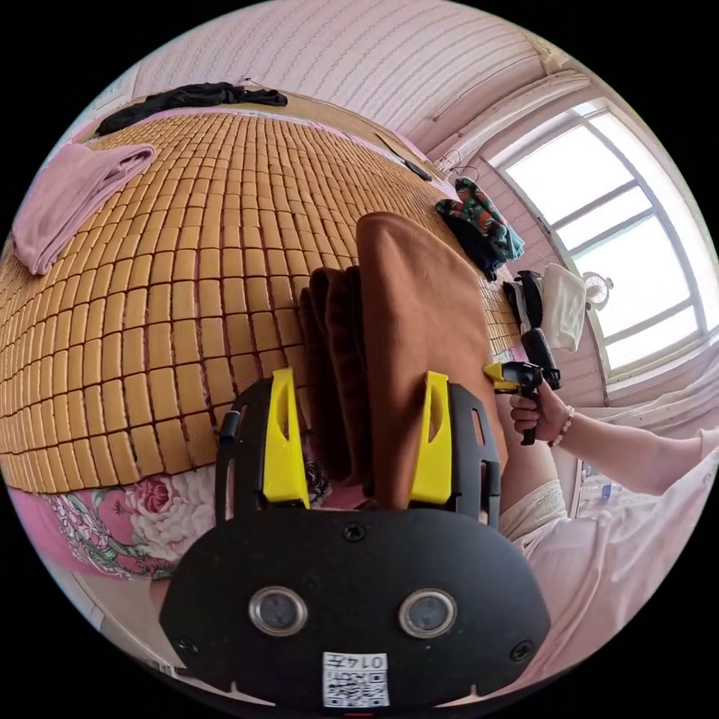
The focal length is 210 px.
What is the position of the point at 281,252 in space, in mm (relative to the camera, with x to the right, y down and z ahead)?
(-98, -135, 219)

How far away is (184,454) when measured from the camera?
0.117 metres

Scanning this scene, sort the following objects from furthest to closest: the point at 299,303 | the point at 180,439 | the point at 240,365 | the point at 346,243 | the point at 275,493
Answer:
the point at 346,243 → the point at 299,303 → the point at 240,365 → the point at 180,439 → the point at 275,493

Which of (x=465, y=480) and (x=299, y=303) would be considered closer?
(x=465, y=480)

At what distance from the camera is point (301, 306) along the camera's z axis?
21.0 centimetres

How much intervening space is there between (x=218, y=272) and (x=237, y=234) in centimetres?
6.4

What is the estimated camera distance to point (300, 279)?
0.223m

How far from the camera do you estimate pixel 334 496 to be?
178 mm

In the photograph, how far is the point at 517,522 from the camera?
0.255m

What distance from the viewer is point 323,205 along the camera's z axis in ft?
0.963

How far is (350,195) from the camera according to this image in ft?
1.148

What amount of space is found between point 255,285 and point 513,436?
20.59 inches

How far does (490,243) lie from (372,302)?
712 mm

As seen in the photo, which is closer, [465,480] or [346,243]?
[465,480]

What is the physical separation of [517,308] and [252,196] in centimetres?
90.8

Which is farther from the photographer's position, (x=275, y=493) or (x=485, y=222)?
(x=485, y=222)

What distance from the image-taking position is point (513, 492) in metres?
0.309

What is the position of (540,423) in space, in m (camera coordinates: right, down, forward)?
(0.283, 0.091, 0.258)

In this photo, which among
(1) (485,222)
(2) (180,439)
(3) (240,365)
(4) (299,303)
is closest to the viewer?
(2) (180,439)

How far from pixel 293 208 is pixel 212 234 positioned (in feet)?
0.439

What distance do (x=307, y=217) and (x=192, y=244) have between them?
173mm

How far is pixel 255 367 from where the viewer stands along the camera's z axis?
0.171 metres

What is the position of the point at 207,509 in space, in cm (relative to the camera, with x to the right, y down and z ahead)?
(-12.3, 11.3, 11.5)
